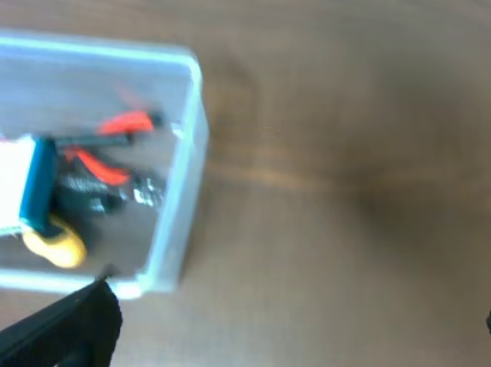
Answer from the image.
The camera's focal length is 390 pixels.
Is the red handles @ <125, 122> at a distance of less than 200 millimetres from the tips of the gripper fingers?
no

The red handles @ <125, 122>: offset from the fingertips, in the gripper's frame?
left: 170 millimetres, down: 41 millimetres, forward: 284 millimetres

